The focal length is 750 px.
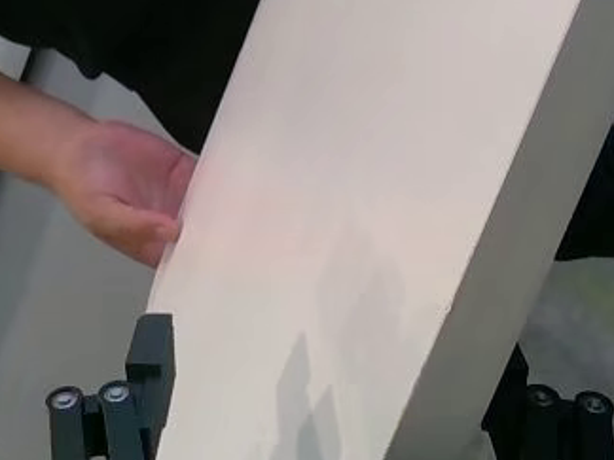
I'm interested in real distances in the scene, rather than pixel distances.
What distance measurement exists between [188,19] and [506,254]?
482mm

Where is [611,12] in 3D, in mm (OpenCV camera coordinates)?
(52, -37, 126)

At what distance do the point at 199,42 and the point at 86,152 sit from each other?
14.3 centimetres

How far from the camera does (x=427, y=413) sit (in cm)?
13.4

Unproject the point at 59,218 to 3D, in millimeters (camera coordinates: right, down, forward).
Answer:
(-450, -21, 1338)

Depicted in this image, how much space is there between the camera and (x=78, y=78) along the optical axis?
4.286ft

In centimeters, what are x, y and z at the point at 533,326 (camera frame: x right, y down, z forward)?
(38.7, 16.3, 131.8)

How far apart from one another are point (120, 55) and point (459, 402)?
20.27 inches

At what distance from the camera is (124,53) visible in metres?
0.585

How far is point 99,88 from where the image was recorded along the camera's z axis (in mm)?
1321

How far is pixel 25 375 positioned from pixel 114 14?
1045mm

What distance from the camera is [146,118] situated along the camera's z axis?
53.33 inches

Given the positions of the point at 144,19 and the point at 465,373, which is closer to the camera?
the point at 465,373

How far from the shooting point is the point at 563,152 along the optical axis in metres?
0.129

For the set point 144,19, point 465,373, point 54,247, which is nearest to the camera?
point 465,373

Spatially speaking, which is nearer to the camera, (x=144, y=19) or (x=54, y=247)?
(x=144, y=19)

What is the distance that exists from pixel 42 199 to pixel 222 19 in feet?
2.842

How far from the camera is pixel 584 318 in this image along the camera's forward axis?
120.4 centimetres

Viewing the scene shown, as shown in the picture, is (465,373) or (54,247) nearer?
(465,373)

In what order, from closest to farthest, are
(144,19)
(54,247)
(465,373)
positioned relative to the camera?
(465,373), (144,19), (54,247)

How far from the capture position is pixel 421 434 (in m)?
0.135

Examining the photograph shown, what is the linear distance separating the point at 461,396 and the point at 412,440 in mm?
11

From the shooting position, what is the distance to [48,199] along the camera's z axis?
1.324 meters
